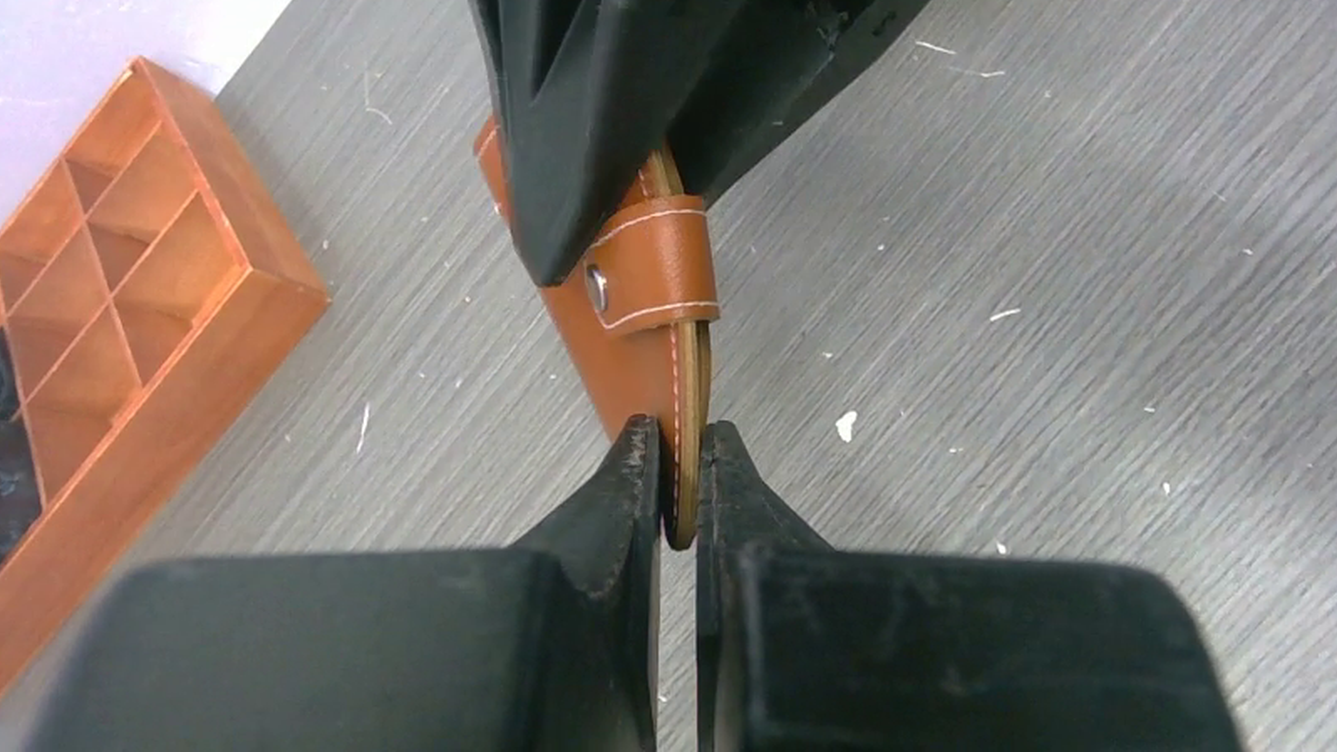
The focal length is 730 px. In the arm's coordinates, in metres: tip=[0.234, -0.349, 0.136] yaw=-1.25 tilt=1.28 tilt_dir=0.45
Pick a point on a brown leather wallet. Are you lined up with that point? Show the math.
Brown leather wallet: pixel (632, 307)
Where the gripper would land if lowered vertically: (821, 522)
Offset right in the picture ≈ 0.004 m
Offset up in the picture ≈ 0.018 m
Picture right, in the arm's axes = (cos(yaw), sin(yaw)) = (cos(-1.25), sin(-1.25)) = (0.315, -0.949)
Picture up, in the arm's axes = (-sin(yaw), cos(yaw)) = (0.949, 0.315)
Move = offset right × picture right + offset up × picture up = 0.004 × (0.315, -0.949) + 0.018 × (0.949, 0.315) = (0.018, 0.002) m
New position = tip + move = (0.234, -0.349) + (0.018, 0.002) = (0.252, -0.347) m
Length of the move = √(0.018² + 0.002²) = 0.018 m
Lined up (within 0.02 m)? 0.018 < 0.02, so yes
